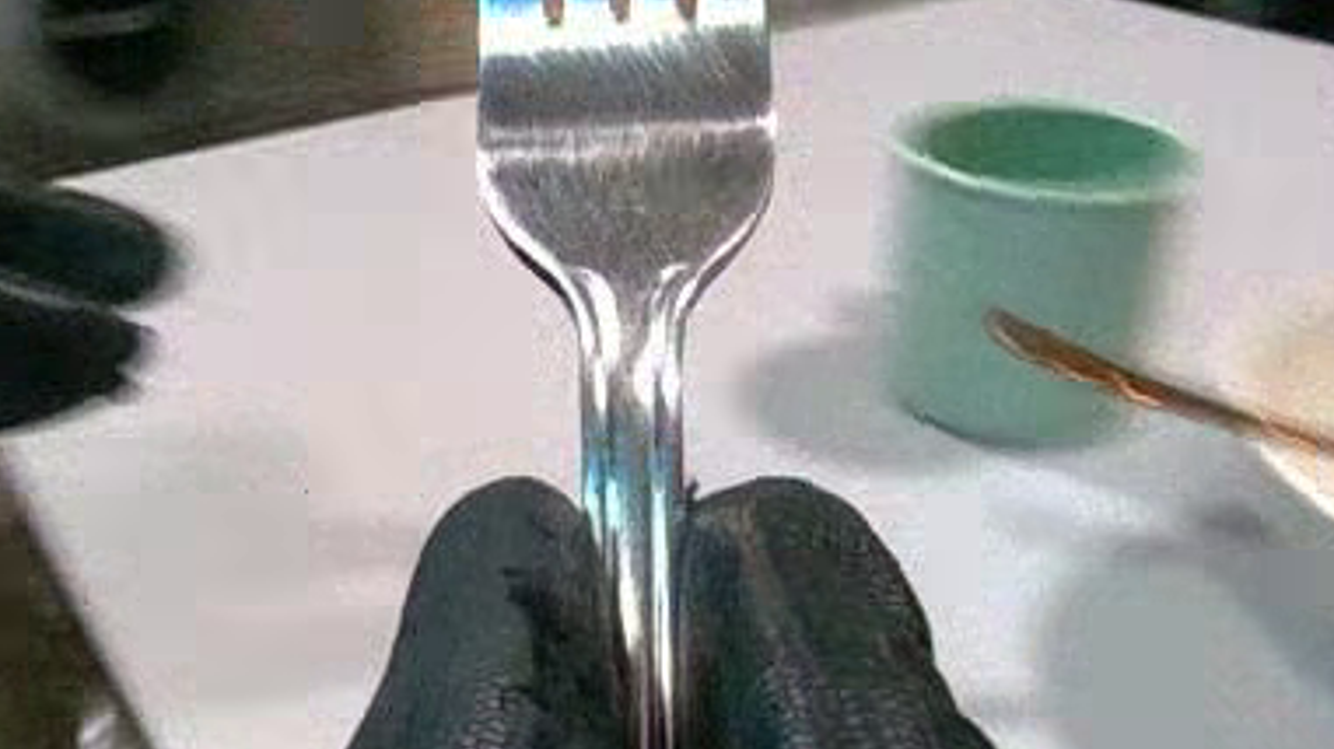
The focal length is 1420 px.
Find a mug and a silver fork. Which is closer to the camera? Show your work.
Mug: pixel (1034, 208), depth: about 36.8 cm
Silver fork: pixel (621, 124), depth: about 11.4 cm
Comparison: 11.4 < 36.8
Closer to the camera: silver fork
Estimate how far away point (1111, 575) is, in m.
0.354
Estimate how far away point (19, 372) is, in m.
0.198
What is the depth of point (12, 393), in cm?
19.9
